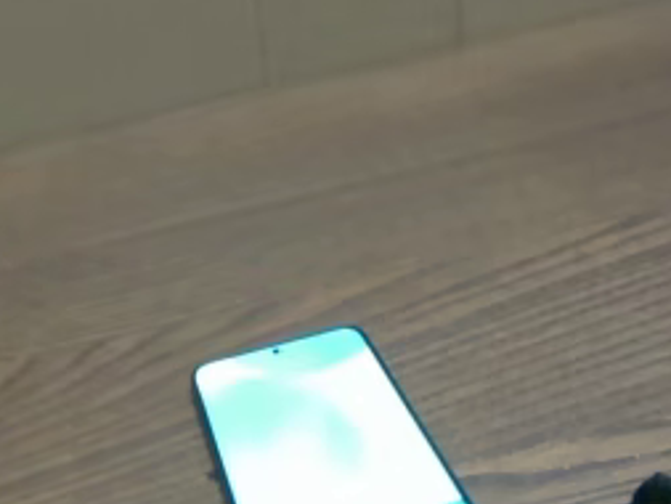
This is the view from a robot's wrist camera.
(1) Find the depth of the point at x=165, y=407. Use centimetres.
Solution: 35.3 cm
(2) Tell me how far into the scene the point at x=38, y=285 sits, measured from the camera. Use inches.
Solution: 17.2 in
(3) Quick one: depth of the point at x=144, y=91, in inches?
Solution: 23.8 in
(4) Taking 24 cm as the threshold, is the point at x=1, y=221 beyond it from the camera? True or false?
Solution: true
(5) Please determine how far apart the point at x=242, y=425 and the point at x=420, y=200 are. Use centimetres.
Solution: 19.5 cm
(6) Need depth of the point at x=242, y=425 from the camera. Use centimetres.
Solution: 33.0 cm
